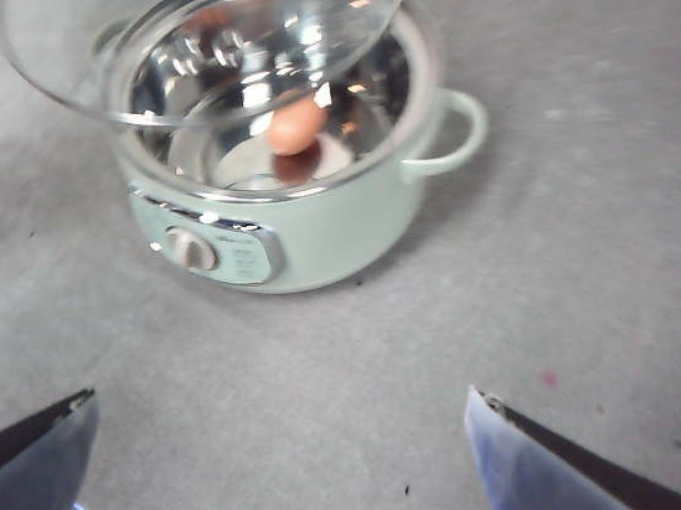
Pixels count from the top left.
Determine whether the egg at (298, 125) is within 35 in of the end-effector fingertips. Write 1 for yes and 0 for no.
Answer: 1
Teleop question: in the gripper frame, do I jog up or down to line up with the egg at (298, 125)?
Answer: up
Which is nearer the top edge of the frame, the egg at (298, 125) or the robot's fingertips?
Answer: the egg at (298, 125)
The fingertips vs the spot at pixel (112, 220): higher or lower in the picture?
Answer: lower
